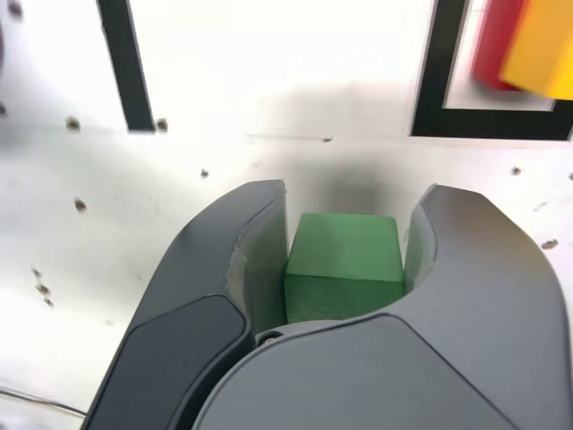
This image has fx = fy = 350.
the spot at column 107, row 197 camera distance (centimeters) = 27.0
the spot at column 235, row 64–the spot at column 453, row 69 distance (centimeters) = 12.8
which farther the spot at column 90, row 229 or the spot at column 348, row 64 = spot at column 90, row 229
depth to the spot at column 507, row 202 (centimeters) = 24.0
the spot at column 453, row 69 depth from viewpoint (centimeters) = 20.1
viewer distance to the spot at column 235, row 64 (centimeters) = 21.1
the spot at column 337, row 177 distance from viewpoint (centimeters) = 24.3
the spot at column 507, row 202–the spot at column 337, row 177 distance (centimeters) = 11.9
